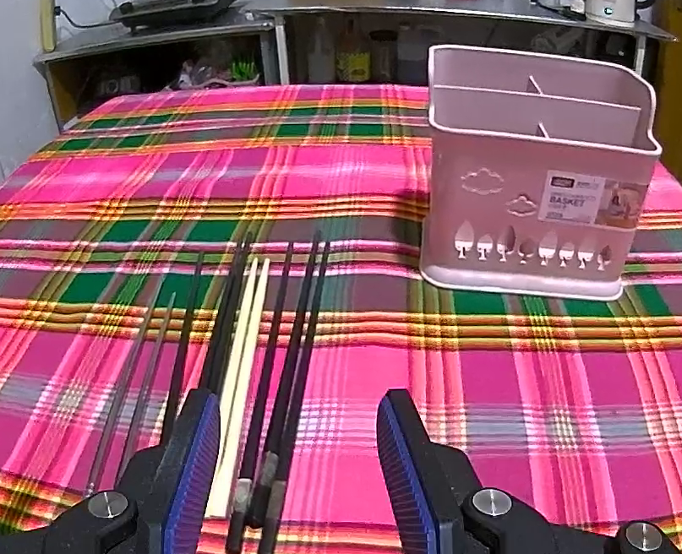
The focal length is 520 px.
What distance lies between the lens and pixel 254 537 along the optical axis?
0.211 metres

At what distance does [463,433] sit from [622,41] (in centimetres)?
175.2

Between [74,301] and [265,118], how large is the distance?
1.177ft

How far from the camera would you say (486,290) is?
1.117ft

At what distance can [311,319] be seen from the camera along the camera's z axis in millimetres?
324

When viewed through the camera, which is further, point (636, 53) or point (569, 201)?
point (636, 53)

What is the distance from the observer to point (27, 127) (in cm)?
131.4

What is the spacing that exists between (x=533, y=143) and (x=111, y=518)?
0.278 m

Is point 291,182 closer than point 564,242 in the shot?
No

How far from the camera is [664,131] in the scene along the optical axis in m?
1.375

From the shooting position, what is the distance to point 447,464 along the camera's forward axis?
0.092 m

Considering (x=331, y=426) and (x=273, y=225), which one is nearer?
(x=331, y=426)

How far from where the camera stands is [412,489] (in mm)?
87

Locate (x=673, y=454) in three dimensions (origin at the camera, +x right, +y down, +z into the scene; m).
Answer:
(0.184, 0.096, 0.230)

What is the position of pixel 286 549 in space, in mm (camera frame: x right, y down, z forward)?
(-22, 120, 206)

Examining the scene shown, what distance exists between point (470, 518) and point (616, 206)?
0.903 feet

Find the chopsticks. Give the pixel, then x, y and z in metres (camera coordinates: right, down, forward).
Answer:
[244,376], at (-0.054, 0.056, 0.288)

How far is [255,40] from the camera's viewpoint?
1315 mm

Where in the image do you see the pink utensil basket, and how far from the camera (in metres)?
(538, 181), 0.293 metres
